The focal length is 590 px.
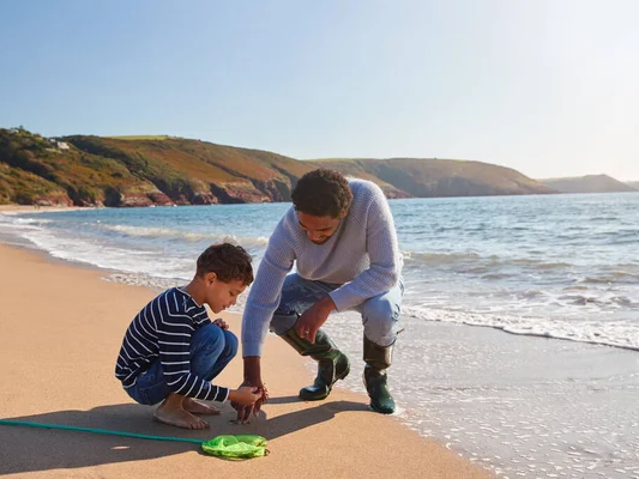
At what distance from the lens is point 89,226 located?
85.4ft

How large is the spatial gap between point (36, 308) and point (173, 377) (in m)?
3.36

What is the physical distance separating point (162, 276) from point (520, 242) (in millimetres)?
9092

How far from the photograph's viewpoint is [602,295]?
637 centimetres

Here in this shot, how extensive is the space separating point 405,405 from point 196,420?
3.59 feet

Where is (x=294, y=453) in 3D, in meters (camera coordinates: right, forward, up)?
(-0.10, 2.45, -0.88)

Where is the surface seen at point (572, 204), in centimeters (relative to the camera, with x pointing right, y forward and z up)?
(2221, 5275, 311)

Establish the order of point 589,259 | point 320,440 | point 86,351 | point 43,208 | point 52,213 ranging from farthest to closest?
point 43,208 → point 52,213 → point 589,259 → point 86,351 → point 320,440

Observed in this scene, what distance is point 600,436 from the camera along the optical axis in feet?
8.54

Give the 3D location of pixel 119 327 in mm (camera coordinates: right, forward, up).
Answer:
(-1603, 4708, -706)

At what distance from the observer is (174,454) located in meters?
2.37

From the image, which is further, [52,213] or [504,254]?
[52,213]

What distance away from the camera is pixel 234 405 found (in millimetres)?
2711

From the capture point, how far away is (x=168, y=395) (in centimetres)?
274

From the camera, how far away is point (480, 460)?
238cm

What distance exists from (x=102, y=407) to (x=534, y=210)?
4077cm

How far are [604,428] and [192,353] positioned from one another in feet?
6.16

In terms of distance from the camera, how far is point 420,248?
43.9ft

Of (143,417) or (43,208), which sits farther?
(43,208)

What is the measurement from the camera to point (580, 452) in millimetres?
2440

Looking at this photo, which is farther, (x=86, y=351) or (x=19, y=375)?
(x=86, y=351)

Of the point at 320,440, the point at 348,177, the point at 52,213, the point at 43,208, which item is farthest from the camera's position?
the point at 43,208

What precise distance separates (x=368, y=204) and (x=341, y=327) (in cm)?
225
